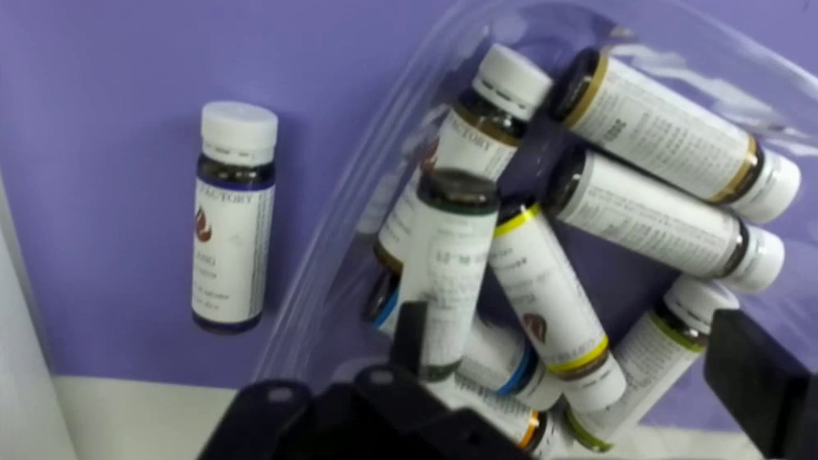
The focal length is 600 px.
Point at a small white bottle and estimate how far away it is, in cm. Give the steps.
Location: (659, 349)
Edges: (577, 441), (717, 284)
Apparent size = √((717 − 577)² + (441 − 284)²) = 210 px
Actual size ≈ 8.0 cm
Distance from the camera = focal length × actual size ÷ apparent size = 600 × 8.0 ÷ 210 = 22.9 cm
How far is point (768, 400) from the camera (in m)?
0.132
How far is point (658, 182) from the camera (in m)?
0.187
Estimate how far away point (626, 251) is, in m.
0.215
